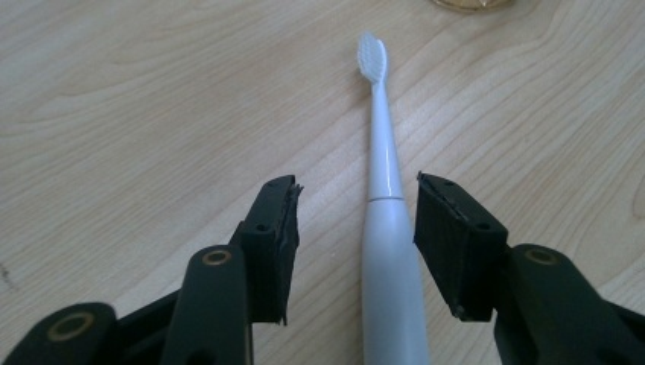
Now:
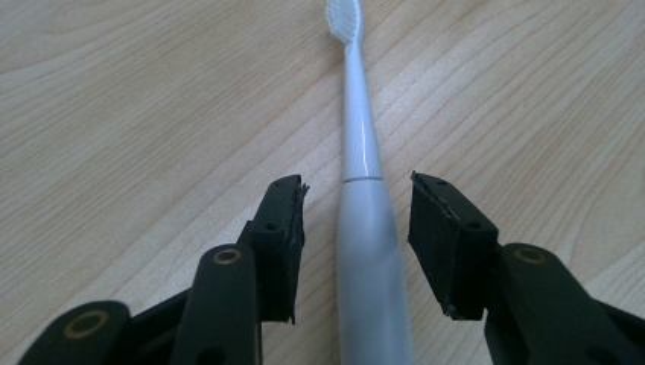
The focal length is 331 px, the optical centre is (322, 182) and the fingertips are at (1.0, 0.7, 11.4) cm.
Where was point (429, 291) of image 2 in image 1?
[439, 295]
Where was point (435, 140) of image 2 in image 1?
[448, 168]
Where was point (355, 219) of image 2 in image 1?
[379, 233]
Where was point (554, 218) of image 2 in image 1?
[553, 240]
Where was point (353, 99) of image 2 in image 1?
[379, 128]
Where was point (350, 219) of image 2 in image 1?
[375, 233]
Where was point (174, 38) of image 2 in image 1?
[223, 71]
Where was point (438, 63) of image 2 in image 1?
[451, 101]
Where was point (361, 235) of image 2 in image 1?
[384, 247]
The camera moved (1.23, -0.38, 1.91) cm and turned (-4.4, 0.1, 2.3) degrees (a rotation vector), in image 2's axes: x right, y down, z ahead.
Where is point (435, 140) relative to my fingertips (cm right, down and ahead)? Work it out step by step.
Match in image 1: (448, 168)
Lens distortion: small
Corrected for the turn = (448, 168) rotated by (4.4, -0.1, -2.3) degrees = (447, 137)
Parallax in x = 447 - 435 = 12 px
Pixels from centre = 447 - 322 = 125 px
Depth = (focal length × move right - pixels from centre × move ahead) / parallax = (331 × 1.23 - 125 × 1.91) / 12 = (407.13 - 238.75) / 12 = 168.38 / 12 = 14.0 cm
Right of the camera = (x - centre x) × depth / focal length = (435 - 322) × 14.0 / 331 = 4.8 cm
Down from the camera = (y - centre y) × depth / focal length = (140 - 182) × 14.0 / 331 = -1.8 cm
Offset = (right, down, depth) - fingertips = (4.8, -1.8, 14.0) - (1.0, 0.7, 11.4) = (3.8, -2.5, 2.6) cm
Between the fingers? no
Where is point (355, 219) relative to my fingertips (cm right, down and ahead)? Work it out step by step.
Match in image 1: (379, 233)
Lens distortion: small
Corrected for the turn = (379, 233) rotated by (4.4, -0.1, -2.3) degrees = (379, 205)
Parallax in x = 379 - 355 = 24 px
Pixels from centre = 379 - 322 = 57 px
Depth = (focal length × move right - pixels from centre × move ahead) / parallax = (331 × 1.23 - 57 × 1.91) / 24 = (407.13 - 108.87) / 24 = 298.26 / 24 = 12.4 cm
Right of the camera = (x - centre x) × depth / focal length = (355 - 322) × 12.4 / 331 = 1.2 cm
Down from the camera = (y - centre y) × depth / focal length = (219 - 182) × 12.4 / 331 = 1.4 cm
Offset = (right, down, depth) - fingertips = (1.2, 1.4, 12.4) - (1.0, 0.7, 11.4) = (0.2, 0.7, 1.0) cm
Between the fingers? maybe
